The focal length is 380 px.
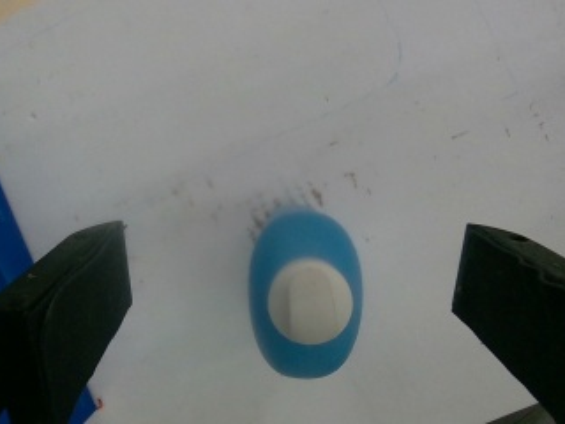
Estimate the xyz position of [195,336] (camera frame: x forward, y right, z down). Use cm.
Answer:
(33.7, -7.9, 11.1)

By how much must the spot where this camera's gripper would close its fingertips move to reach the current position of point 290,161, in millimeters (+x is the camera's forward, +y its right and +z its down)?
(222, 5, -51)

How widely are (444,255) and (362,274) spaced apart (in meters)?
0.071

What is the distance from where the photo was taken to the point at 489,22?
337mm

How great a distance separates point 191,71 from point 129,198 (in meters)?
0.126

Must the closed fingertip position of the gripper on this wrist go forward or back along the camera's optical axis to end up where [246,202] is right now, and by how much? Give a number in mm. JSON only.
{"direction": "forward", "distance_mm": 222}

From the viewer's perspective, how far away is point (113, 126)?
1.090ft

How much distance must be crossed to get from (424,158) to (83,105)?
30.4 cm

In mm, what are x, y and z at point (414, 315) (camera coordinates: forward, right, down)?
(340, 113, 89)

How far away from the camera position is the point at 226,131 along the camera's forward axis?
33.4 centimetres

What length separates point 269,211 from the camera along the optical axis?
336 mm

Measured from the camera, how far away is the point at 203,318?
0.337m

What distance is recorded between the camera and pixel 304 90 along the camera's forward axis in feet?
1.099

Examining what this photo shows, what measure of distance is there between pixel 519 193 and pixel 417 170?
88mm

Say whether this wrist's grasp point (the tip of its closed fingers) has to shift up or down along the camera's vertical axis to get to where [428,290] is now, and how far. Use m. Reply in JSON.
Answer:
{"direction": "down", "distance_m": 0.060}

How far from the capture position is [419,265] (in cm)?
34.0

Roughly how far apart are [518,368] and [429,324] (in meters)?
0.277

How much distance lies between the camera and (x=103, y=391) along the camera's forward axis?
33.6cm

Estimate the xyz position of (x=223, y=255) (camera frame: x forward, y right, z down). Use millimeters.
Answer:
(336, -53, 38)

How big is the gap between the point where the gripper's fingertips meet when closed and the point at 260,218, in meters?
0.223

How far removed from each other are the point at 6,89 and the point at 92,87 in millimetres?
82

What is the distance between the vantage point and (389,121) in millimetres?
337
